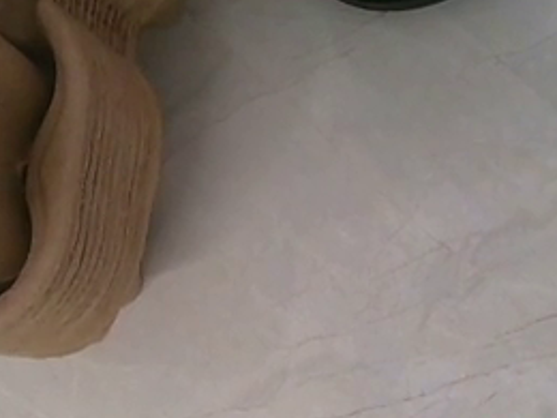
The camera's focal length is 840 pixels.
<question>From the camera's point of view, is point x=534, y=241 or point x=163, y=247 farther away?</question>
<answer>point x=163, y=247</answer>
<question>How much distance separates the camera from point x=138, y=127?</question>
<answer>255 mm</answer>
<question>camera to point x=202, y=125 distance pls</question>
<answer>315 mm</answer>
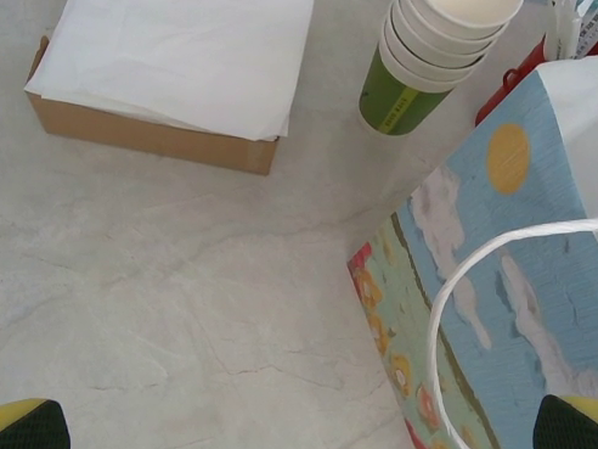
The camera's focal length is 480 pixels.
<question>From the camera's point of view, is point x=558, y=441 or the bag at pixel x=547, y=253 farther away?</question>
<answer>the bag at pixel x=547, y=253</answer>
<question>How much distance separates the camera from point x=73, y=152?</question>
<answer>426 mm</answer>
<question>camera to point x=326, y=247 distance pls</question>
<answer>437 mm</answer>
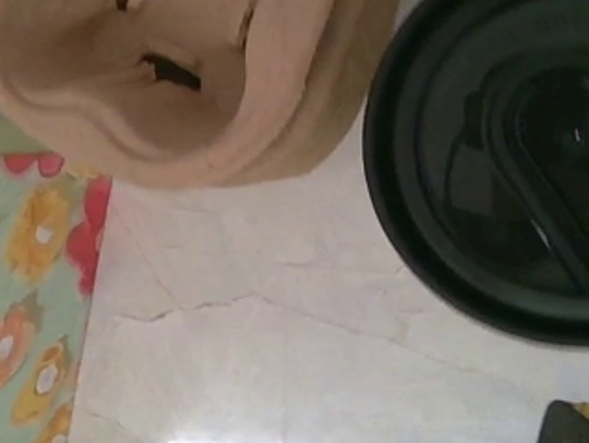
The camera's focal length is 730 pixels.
<question>From the camera's point of view, is point x=484, y=390 or the pulp carrier at pixel x=185, y=2 farther away?</question>
<answer>point x=484, y=390</answer>
<question>How much distance separates the camera from the table at pixel x=250, y=355?</question>
<answer>308 mm</answer>
<question>camera to point x=287, y=93 distance pls</question>
<answer>171 mm</answer>
